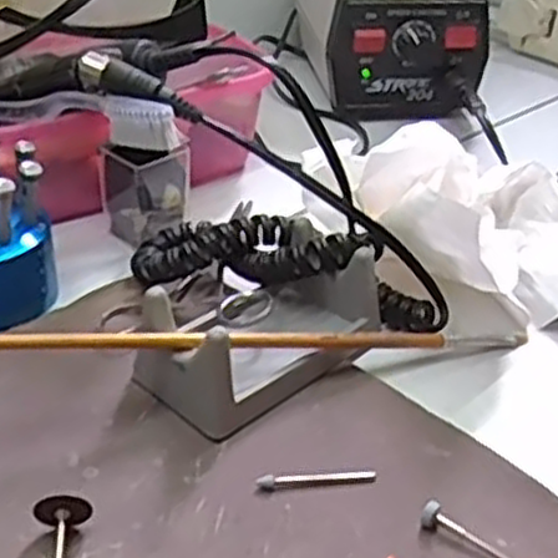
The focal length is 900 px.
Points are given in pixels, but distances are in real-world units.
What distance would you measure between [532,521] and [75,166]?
11.51 inches

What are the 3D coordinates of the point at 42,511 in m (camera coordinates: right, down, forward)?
(-0.076, 0.074, 0.298)

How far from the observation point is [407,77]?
57.9 centimetres

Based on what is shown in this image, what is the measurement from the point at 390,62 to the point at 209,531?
359mm

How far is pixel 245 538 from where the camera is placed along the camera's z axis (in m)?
0.304

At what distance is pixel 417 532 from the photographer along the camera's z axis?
0.306 metres

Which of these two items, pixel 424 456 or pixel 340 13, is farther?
pixel 340 13

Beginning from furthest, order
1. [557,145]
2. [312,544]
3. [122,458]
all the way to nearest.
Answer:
[557,145] → [122,458] → [312,544]

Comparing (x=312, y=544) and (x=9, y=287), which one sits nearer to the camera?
(x=312, y=544)

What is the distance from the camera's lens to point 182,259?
1.317ft

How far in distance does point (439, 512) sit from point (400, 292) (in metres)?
0.123

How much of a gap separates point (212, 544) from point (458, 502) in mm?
86

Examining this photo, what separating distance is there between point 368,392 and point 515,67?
421mm

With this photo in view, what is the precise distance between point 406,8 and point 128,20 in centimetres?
17.4

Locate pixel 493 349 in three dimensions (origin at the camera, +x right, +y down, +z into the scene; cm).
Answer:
(9.3, 3.0, 39.1)

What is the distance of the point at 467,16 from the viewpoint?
21.84 inches

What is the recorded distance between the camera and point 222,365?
0.332m

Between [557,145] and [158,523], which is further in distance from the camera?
[557,145]

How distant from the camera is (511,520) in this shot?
0.311 meters

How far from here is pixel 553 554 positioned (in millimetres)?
303

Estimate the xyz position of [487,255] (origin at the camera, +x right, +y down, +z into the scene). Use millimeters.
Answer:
(93, -10, 398)

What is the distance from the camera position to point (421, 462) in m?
0.332

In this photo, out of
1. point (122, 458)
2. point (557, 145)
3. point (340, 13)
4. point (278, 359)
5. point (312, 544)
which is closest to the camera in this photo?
point (312, 544)
